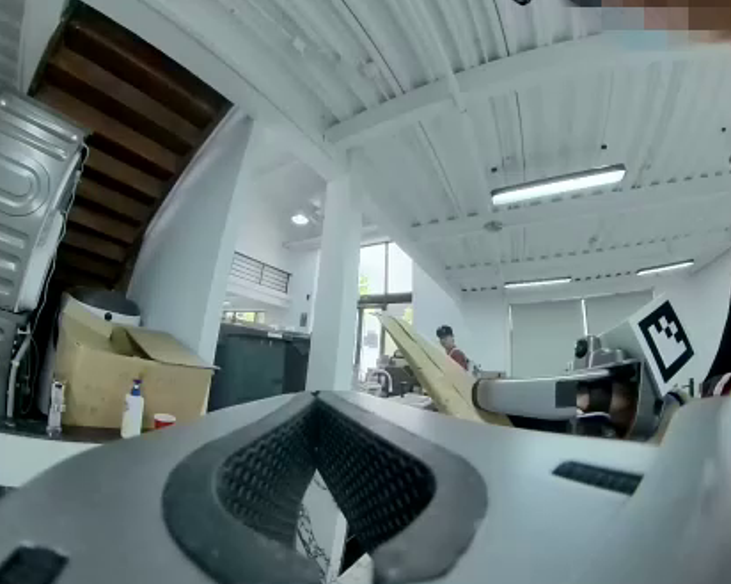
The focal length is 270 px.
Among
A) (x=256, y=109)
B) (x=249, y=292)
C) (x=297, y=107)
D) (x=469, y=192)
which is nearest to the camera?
(x=256, y=109)

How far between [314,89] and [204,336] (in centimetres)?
175.2

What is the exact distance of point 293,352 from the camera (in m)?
1.98

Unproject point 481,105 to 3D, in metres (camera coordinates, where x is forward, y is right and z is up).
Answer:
(1.662, 0.897, 1.304)

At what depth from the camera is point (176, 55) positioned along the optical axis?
0.91 meters

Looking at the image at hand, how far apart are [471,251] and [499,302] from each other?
7.933 feet

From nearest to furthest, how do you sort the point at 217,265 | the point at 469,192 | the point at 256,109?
the point at 217,265 → the point at 256,109 → the point at 469,192

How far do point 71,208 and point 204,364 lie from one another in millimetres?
1929

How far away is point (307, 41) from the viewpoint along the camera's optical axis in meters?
1.18

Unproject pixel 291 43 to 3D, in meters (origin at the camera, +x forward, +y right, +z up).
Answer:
(1.173, -0.368, 1.486)

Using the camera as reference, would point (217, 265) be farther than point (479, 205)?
No

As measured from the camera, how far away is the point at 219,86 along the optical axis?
1.17m

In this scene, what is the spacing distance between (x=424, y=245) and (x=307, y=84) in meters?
2.91

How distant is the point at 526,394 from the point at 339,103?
209.6 centimetres

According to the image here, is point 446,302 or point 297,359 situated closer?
point 297,359

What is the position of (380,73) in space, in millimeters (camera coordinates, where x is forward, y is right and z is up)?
(1439, 160, 1400)

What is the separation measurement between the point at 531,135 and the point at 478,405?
249.8cm

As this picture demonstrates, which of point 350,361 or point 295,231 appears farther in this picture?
point 295,231

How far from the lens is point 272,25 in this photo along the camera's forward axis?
1.04 metres

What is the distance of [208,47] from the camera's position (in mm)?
914

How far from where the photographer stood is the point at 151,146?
1360 mm

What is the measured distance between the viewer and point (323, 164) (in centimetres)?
195.7

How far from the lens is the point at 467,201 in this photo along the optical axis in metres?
2.90
